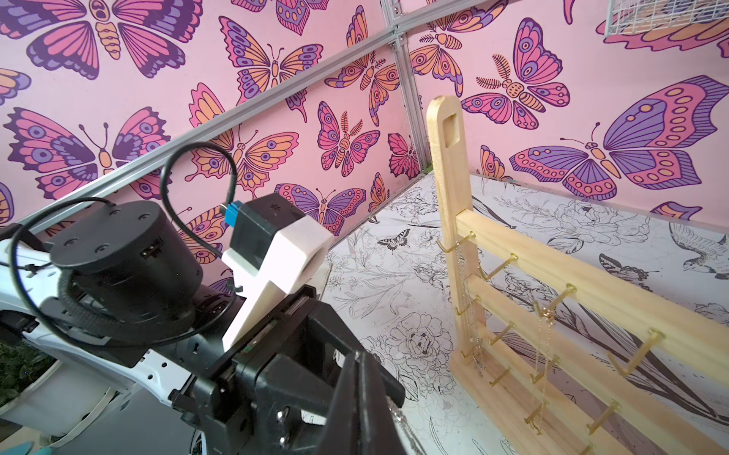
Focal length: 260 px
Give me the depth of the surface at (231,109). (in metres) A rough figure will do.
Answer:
0.58 metres
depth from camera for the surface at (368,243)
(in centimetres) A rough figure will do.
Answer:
70 centimetres
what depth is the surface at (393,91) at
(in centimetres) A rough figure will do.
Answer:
79 centimetres
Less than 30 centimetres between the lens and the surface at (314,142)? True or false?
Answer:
false
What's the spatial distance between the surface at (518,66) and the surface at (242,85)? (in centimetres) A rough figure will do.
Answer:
60 centimetres
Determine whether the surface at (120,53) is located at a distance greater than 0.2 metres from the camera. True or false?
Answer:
true
